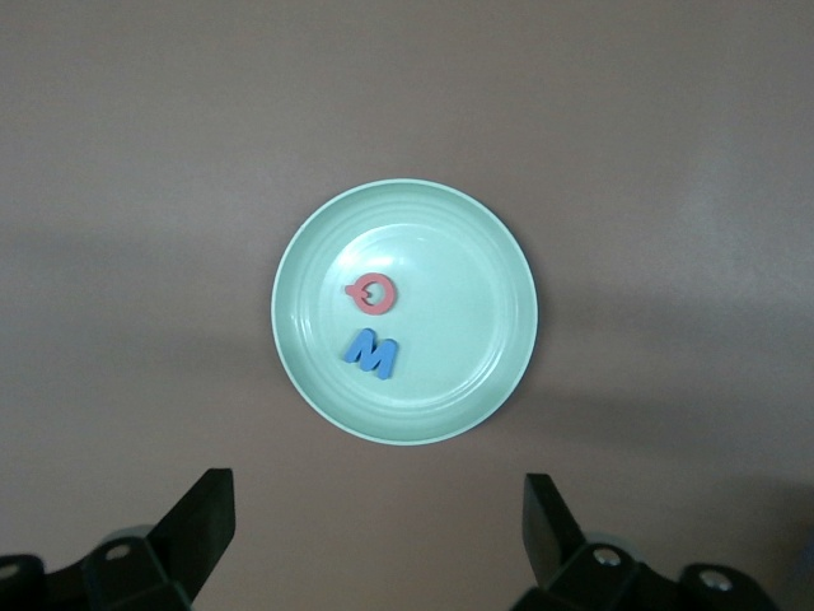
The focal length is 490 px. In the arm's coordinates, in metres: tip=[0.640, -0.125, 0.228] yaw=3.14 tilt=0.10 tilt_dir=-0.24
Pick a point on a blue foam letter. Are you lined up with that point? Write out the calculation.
Blue foam letter: pixel (374, 357)
Going straight down, the gripper lands at: (425, 370)
Gap right in the image: about -0.040 m
Gap up in the image: about 0.012 m
Image right, in the arm's axes = (cos(yaw), sin(yaw)) = (cos(3.14), sin(3.14)) = (-1.000, 0.002)
Image up, in the arm's axes = (-sin(yaw), cos(yaw)) = (-0.002, -1.000)
Move = gap right * image right + gap up * image up = -0.040 * (-1.000, 0.002) + 0.012 * (-0.002, -1.000) = (0.040, -0.012) m
Goal = tip + move = (0.640, -0.125) + (0.040, -0.012) = (0.680, -0.137) m
Distance to move = sqrt(0.040^2 + (-0.012)^2) = 0.042 m
Lined up (within 0.02 m)? 0.042 >= 0.02, so no
